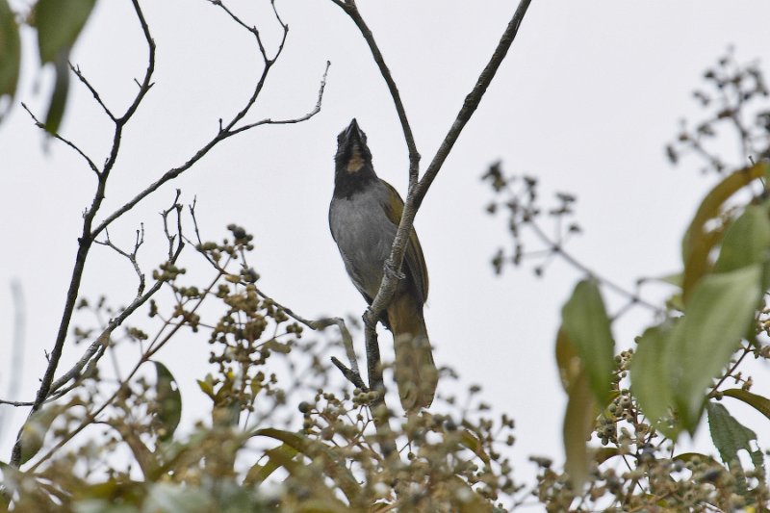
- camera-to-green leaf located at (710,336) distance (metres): 0.787
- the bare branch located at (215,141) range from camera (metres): 1.250
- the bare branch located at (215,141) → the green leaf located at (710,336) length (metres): 0.572
